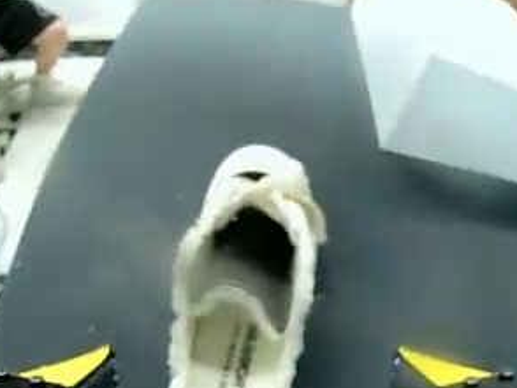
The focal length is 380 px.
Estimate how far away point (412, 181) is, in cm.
40.0
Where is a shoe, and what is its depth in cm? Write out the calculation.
Pixel: (245, 302)
Edges: (170, 291), (306, 319)
Size in pixels = √((306 − 170)² + (319 − 291)²) = 139 px
Physical size ≈ 8.3 cm
Distance = focal length × physical size / size in pixels = 380 × 8.3 / 139 = 22.7 cm
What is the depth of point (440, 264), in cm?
34.7
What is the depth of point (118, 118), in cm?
39.8
